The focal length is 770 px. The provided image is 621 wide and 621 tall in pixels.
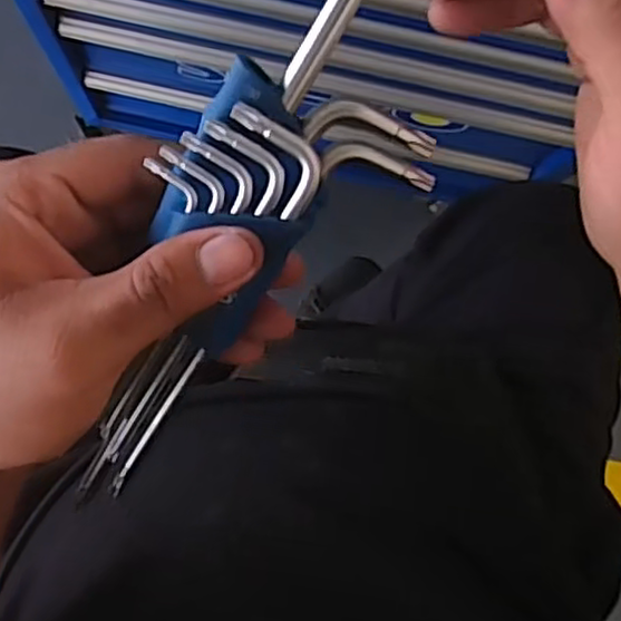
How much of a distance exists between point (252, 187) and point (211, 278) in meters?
0.029

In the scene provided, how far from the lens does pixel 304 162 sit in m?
0.214

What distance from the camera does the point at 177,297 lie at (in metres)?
0.214

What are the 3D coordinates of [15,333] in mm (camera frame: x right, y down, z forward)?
(-82, 6, 206)

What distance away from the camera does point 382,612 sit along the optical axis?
29.3cm

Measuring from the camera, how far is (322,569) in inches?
12.06

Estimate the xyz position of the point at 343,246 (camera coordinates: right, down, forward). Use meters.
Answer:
(0.050, -0.107, 1.251)

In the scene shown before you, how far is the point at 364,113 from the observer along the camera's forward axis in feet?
0.736

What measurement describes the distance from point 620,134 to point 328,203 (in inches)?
41.73

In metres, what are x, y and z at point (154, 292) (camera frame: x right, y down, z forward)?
(-0.044, -0.005, 0.210)

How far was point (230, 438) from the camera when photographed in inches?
14.03

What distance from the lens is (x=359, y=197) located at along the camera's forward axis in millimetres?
1234

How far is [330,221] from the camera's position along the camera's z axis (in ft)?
4.072

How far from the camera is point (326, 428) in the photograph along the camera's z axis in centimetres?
37.7

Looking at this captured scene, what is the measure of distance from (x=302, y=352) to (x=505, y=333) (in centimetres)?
16.1
